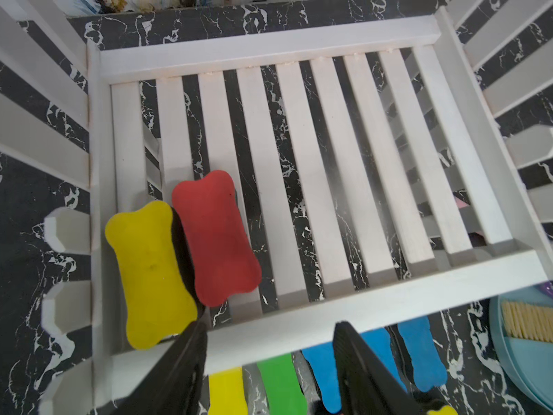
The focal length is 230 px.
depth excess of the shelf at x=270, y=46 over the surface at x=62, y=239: 0.065 m
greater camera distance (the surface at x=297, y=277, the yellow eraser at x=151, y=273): The surface at x=297, y=277
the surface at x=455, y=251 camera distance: 0.164 m
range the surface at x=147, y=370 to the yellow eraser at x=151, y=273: 0.047 m
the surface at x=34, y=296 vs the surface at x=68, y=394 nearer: The surface at x=68, y=394
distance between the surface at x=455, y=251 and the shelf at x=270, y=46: 0.195 m
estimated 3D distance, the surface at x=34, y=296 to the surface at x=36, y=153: 0.244 m
